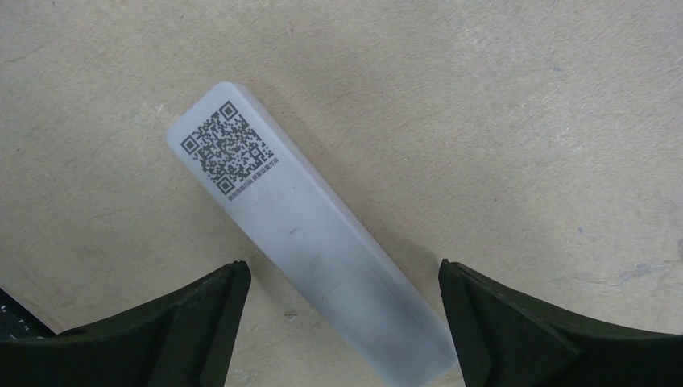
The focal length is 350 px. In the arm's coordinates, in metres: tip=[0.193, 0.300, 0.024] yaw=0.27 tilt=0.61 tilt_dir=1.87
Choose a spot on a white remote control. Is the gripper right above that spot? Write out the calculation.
White remote control: at (229, 141)
Going straight down, the gripper lands at: (343, 260)
Gap right in the image ≈ -0.041 m
Gap up in the image ≈ 0.051 m
Image right, in the arm's axes = (cos(yaw), sin(yaw)) = (cos(0.27), sin(0.27)) = (0.964, 0.267)
Image up, in the arm's axes = (-sin(yaw), cos(yaw)) = (-0.267, 0.964)
Move = gap right × image right + gap up × image up = -0.041 × (0.964, 0.267) + 0.051 × (-0.267, 0.964) = (-0.053, 0.038) m
Target = tip + move = (0.193, 0.300) + (-0.053, 0.038) = (0.140, 0.338) m
Length of the move = √((-0.053)² + 0.038²) = 0.065 m
Lined up (within 0.02 m)? 0.065 ≥ 0.02, so no
